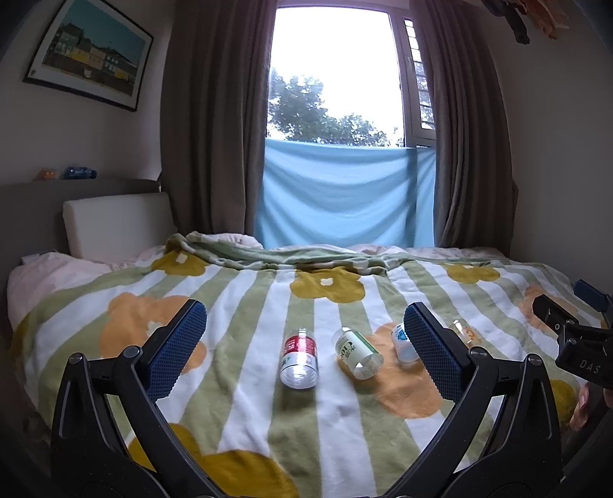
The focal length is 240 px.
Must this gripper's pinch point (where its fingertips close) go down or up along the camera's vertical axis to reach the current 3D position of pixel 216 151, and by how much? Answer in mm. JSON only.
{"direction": "up", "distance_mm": 457}

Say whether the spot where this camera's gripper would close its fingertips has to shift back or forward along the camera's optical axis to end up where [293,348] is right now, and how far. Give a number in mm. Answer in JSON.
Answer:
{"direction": "forward", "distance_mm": 271}

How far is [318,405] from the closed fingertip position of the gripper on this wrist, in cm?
30.7

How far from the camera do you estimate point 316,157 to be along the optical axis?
4.139ft

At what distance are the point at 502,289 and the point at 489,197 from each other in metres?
0.89

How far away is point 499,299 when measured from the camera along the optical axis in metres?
0.55

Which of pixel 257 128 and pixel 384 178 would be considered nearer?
pixel 257 128

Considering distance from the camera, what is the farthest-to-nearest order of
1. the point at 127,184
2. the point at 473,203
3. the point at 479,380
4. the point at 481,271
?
1. the point at 473,203
2. the point at 127,184
3. the point at 481,271
4. the point at 479,380

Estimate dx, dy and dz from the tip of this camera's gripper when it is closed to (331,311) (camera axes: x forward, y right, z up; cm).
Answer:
(50.2, 7.1, -16.9)

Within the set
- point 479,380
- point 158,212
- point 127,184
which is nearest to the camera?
point 479,380

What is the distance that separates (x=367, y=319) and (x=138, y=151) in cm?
127.6

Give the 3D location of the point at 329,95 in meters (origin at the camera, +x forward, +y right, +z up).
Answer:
(1.199, 0.137, 0.828)

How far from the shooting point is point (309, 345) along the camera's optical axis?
0.41 m

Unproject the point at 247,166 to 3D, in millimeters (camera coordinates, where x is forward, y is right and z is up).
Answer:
(1128, -296, 362)

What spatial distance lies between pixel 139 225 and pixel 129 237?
0.272 ft

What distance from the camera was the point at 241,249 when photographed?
911 mm

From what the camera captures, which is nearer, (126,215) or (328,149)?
(126,215)

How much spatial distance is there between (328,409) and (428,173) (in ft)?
4.53

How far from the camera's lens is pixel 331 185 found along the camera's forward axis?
128.1 cm

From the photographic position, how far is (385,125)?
49.27 inches

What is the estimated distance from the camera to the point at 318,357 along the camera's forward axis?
1.476 ft

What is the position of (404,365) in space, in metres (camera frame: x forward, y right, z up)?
(0.409, 0.203, -0.263)

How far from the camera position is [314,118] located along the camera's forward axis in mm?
1237

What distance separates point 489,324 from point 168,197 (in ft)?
4.76

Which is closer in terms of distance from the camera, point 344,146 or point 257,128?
point 257,128

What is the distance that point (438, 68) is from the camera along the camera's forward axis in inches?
35.63

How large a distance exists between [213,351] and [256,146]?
97.2cm
